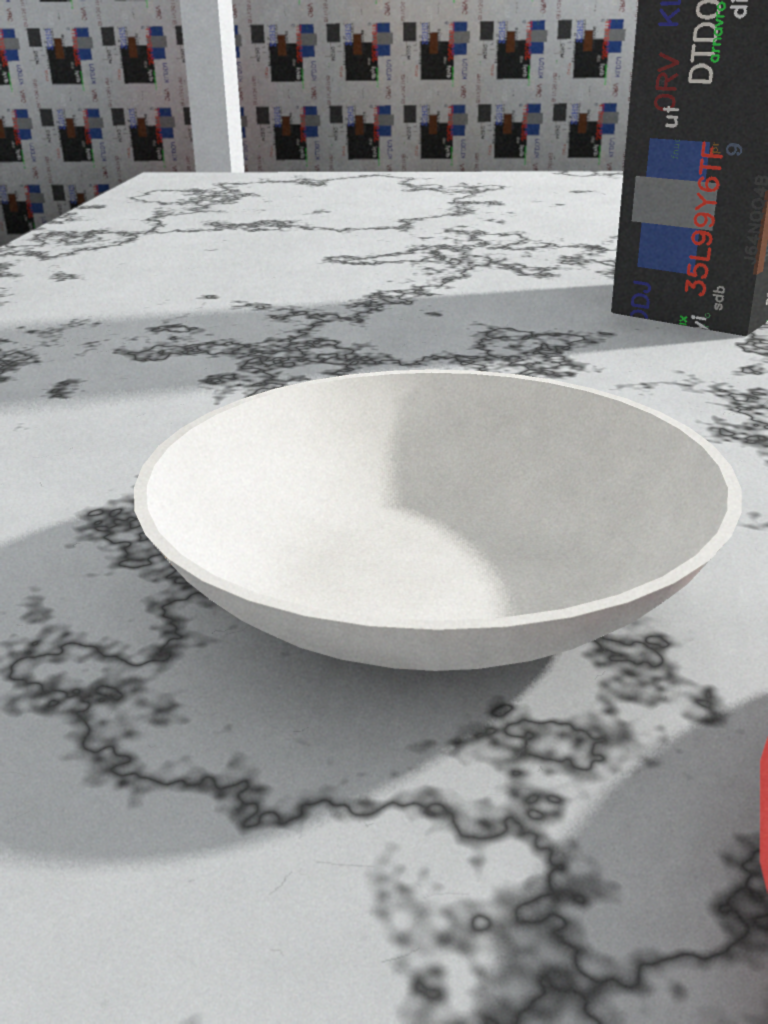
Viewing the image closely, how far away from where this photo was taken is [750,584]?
0.263 metres

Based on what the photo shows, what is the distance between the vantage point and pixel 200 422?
0.913 ft

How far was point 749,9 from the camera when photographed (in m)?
0.401

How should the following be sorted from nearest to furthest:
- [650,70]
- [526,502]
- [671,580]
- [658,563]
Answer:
1. [671,580]
2. [658,563]
3. [526,502]
4. [650,70]

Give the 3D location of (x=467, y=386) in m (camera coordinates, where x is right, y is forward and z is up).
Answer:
(0.026, 0.311, 0.038)

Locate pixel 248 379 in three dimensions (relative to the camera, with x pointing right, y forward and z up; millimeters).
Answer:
(-55, 410, 54)

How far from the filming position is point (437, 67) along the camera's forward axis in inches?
104.65

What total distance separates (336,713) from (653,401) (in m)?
0.215

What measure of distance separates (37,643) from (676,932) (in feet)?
0.514

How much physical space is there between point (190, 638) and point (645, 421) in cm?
13.6

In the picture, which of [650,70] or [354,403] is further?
[650,70]

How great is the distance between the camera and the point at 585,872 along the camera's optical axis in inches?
6.99

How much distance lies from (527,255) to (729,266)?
0.569ft

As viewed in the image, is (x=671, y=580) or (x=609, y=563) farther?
(x=609, y=563)

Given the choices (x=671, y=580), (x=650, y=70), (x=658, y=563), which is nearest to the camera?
(x=671, y=580)

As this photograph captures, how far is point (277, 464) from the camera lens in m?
0.292

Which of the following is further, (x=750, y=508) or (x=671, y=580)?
(x=750, y=508)

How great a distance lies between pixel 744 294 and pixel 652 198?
5.9 centimetres

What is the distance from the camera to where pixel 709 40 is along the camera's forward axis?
0.414 metres

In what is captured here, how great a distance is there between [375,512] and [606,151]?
2687 millimetres

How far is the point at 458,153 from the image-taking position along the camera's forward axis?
2.752 m

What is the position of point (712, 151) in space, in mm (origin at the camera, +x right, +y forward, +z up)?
(139, 430, 153)

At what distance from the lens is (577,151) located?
2.731 m
